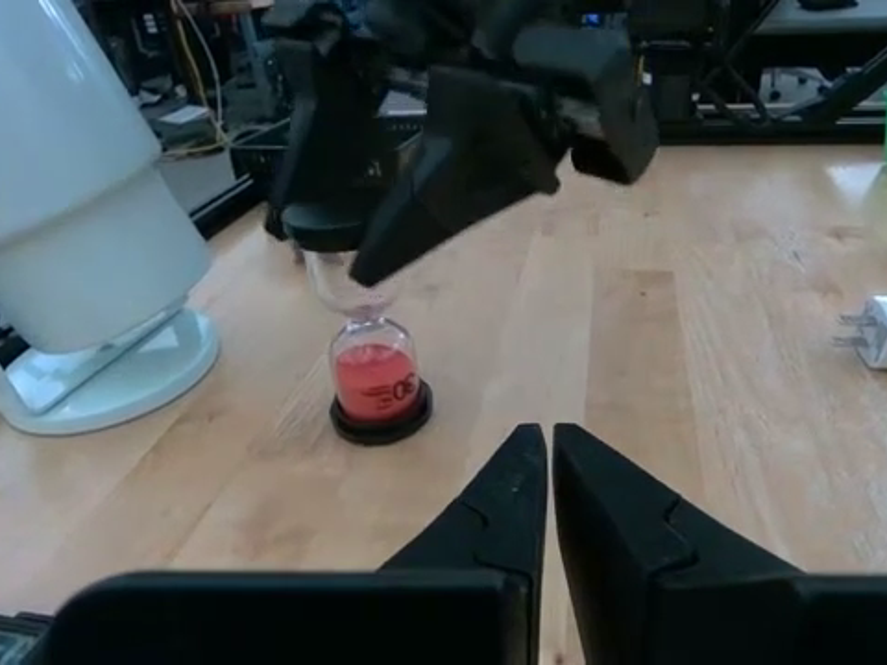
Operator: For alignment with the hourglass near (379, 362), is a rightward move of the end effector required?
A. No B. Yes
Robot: A
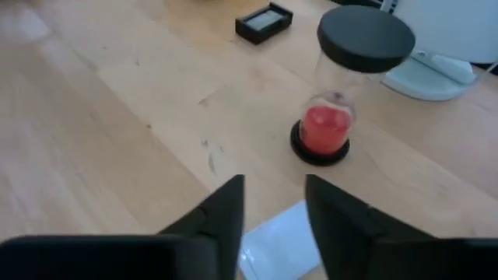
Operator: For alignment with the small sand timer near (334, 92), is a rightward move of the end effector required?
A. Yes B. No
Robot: A
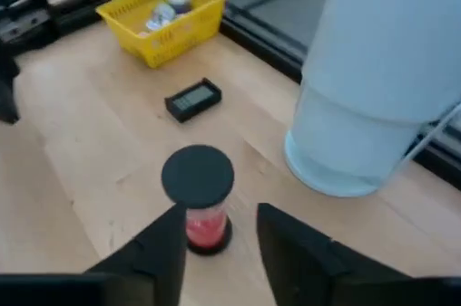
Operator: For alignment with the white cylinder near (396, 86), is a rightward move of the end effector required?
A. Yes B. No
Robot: A
